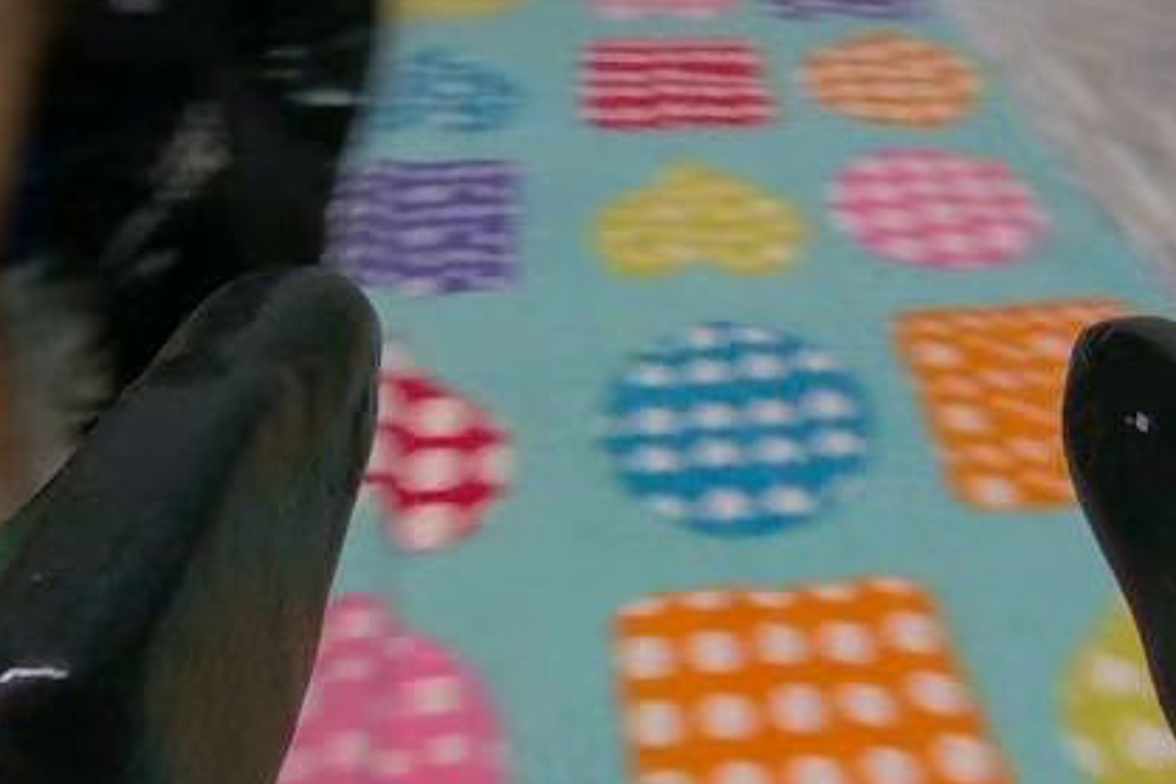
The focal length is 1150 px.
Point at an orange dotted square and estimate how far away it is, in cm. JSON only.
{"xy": [819, 776], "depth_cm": 42.5}
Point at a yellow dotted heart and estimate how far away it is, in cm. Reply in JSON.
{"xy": [706, 218], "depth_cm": 70.5}
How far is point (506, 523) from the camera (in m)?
0.517
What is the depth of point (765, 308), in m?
0.638
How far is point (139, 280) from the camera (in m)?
0.976
